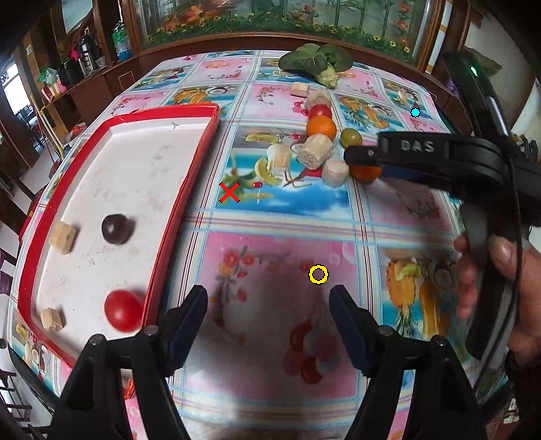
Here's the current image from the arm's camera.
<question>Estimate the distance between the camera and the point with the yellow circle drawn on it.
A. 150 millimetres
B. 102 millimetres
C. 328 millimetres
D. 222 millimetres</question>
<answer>A</answer>
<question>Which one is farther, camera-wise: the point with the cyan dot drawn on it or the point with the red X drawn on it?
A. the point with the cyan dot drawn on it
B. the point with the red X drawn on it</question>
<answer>A</answer>
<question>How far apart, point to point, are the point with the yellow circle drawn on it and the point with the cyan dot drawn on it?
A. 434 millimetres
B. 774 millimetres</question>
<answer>A</answer>
